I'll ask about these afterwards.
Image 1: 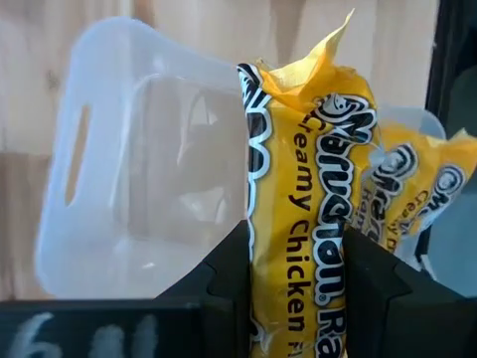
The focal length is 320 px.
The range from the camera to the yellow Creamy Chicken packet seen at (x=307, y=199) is 81 mm.
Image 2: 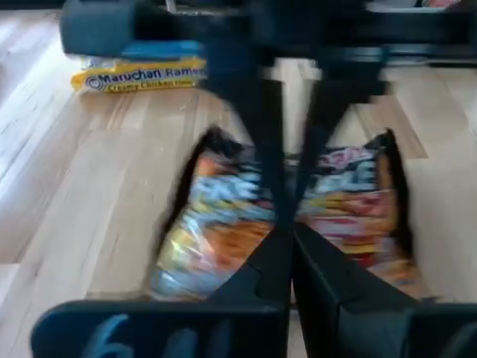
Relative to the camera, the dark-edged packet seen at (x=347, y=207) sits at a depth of 172 mm.
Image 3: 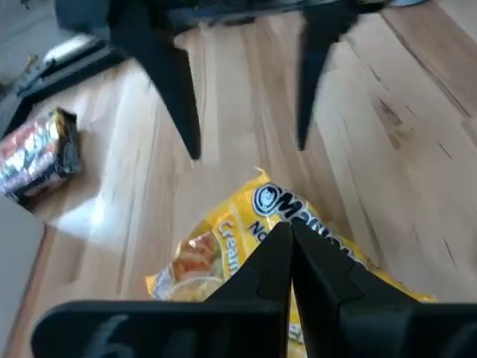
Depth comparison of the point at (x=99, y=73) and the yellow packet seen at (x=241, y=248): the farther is the point at (x=99, y=73).
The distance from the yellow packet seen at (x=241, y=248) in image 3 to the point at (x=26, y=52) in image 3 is 4621 mm.
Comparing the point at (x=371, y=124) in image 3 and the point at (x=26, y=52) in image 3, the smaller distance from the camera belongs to the point at (x=371, y=124) in image 3.
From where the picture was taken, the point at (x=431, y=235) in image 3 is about 172 mm away.
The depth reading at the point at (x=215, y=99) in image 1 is 239 mm.
